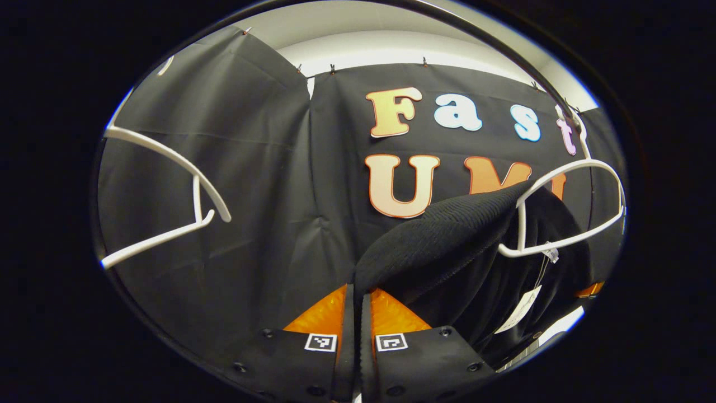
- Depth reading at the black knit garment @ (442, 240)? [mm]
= 116
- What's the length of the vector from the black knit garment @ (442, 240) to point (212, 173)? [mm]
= 557
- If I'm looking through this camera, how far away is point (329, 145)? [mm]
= 852
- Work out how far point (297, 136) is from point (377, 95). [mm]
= 477
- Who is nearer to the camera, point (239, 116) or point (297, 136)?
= point (239, 116)
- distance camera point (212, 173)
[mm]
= 380
